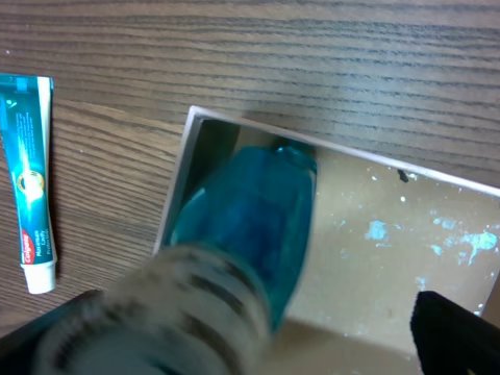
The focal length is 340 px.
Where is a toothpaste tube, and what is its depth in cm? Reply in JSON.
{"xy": [21, 92], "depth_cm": 21.3}
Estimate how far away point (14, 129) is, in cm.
21.1
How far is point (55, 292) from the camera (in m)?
0.246
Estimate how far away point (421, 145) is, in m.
0.205
